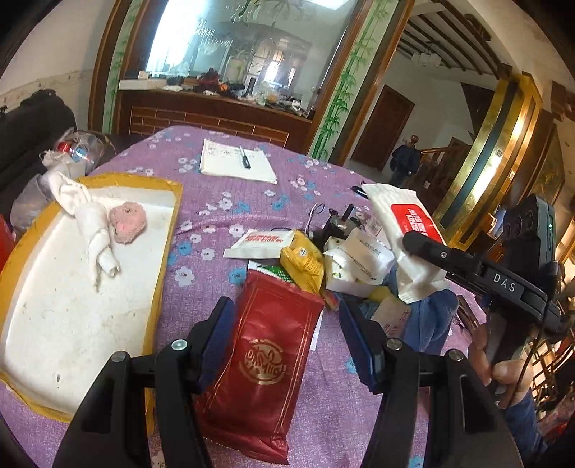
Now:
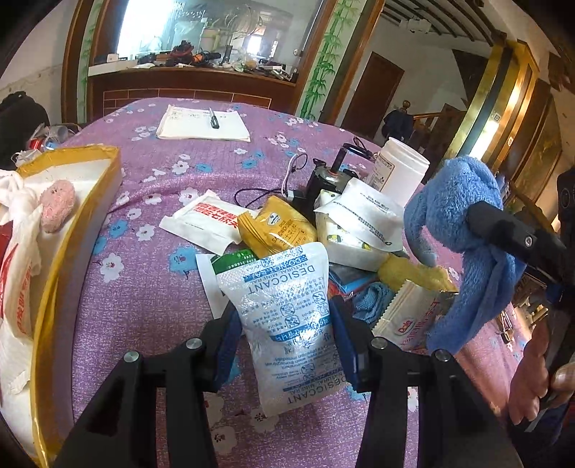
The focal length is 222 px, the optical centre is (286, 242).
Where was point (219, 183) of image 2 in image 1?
[259, 222]
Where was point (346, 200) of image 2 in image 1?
[346, 246]
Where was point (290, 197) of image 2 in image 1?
[311, 237]
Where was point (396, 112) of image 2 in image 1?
[404, 146]
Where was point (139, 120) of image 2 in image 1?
[179, 150]
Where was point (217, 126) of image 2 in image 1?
[249, 166]
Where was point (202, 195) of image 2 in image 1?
[247, 230]
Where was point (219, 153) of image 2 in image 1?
[253, 193]
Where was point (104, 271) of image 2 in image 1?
[178, 279]
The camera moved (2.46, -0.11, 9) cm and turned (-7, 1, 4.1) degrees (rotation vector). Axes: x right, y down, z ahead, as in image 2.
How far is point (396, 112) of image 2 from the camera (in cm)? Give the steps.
Match in image 1: (404, 146)
Lens distortion: too large to triangulate
Estimated depth ≈ 244.5 cm
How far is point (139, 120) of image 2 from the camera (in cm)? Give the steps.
Match in image 1: (179, 150)
Lens distortion: too large to triangulate
Estimated depth ≈ 33.2 cm
